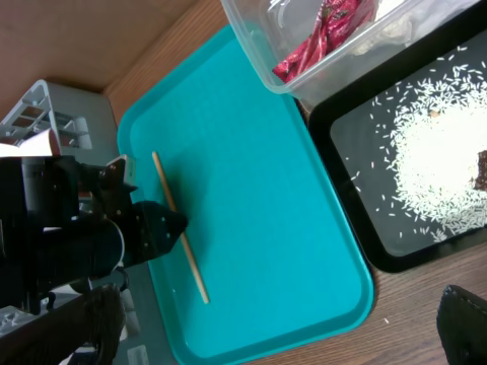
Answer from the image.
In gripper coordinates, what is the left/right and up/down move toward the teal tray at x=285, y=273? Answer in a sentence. The gripper should go 0.6 centimeters to the right and 19.3 centimeters down.
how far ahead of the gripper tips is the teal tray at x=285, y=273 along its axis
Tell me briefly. 24.1 centimeters from the fingertips.
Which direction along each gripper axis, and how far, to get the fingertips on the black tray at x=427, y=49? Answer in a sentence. Move the gripper 14.3 centimeters to the right, 5.6 centimeters up and 27.4 centimeters forward.
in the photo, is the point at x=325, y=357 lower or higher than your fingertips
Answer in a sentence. The point at x=325, y=357 is lower in the photo.
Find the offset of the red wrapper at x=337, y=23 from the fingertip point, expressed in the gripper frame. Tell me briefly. 5.5 centimeters to the right, 7.8 centimeters up and 28.5 centimeters forward.
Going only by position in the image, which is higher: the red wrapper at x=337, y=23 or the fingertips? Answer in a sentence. The red wrapper at x=337, y=23 is higher in the image.
